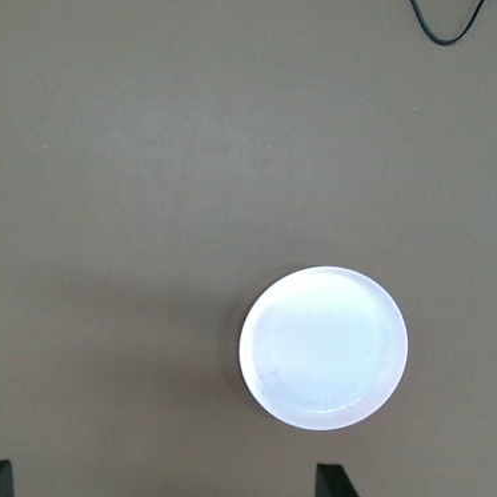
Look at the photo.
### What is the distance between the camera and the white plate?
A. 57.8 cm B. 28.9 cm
A

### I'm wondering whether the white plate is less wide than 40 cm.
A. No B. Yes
B

